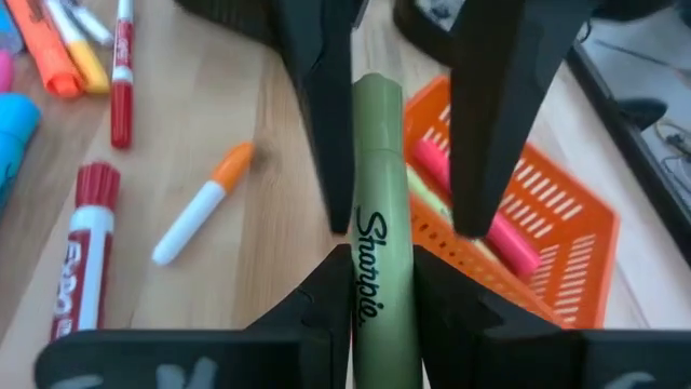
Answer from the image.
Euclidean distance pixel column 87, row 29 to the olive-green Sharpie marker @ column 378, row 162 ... 24.3 centimeters
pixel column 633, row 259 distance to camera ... 30.1 centimeters
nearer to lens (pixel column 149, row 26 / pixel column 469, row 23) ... Pixel column 469, row 23
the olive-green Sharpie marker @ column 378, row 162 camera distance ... 9.4 centimeters
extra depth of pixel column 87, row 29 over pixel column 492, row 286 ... 5.3 centimeters
